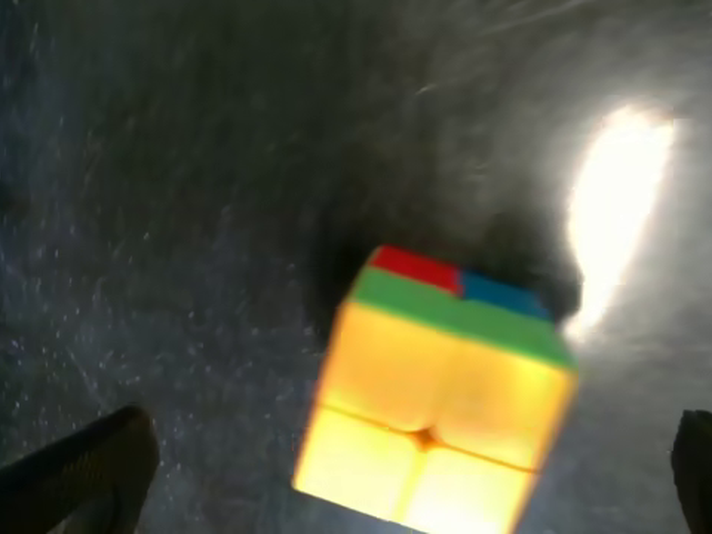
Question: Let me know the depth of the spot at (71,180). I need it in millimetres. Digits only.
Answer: 160

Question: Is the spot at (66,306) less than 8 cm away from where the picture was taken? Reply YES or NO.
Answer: NO

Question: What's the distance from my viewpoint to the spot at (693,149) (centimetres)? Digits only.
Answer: 12.7

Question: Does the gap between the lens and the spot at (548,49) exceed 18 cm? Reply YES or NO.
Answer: NO

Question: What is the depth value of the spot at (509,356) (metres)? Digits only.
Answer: 0.097

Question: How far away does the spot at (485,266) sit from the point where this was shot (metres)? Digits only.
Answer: 0.144

